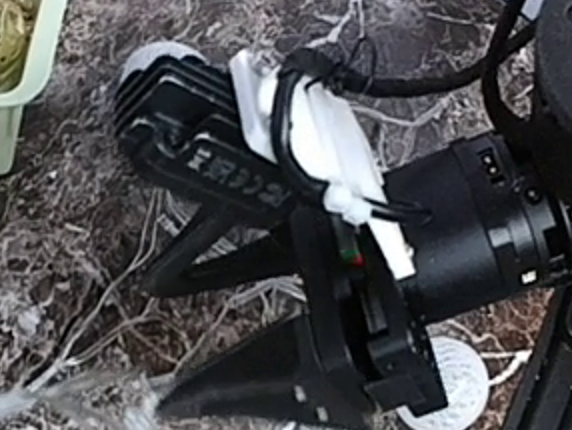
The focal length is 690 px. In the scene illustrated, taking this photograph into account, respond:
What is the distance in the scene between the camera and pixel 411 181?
22.7 centimetres

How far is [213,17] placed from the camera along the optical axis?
0.414 meters

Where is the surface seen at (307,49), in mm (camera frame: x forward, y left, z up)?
(431, -14, 106)

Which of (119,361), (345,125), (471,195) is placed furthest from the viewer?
(119,361)

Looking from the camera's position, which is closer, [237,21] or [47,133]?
[47,133]

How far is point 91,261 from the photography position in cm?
32.5

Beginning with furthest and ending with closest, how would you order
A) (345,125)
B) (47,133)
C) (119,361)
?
(47,133), (119,361), (345,125)

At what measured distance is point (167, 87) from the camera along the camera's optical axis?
0.159 meters

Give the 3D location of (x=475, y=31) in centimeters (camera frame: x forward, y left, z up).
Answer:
(50.3, -14.5, 14.2)

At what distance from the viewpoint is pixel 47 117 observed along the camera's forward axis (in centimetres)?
34.7

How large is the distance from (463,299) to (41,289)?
0.197 m

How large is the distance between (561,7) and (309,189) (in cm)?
7.8

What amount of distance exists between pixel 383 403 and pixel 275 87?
112mm

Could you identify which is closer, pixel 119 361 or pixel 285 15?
pixel 119 361

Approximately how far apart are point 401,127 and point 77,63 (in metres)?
0.202

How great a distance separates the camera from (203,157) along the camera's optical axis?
16.6cm

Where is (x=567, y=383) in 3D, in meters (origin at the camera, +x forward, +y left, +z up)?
(0.404, -0.181, -0.103)

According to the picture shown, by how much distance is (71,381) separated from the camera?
299 millimetres

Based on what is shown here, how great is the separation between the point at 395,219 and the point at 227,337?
0.152 meters

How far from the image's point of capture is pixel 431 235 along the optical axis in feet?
0.706

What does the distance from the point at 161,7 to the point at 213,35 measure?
0.119ft

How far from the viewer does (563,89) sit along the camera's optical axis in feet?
0.465

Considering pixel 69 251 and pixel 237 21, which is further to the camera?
pixel 237 21
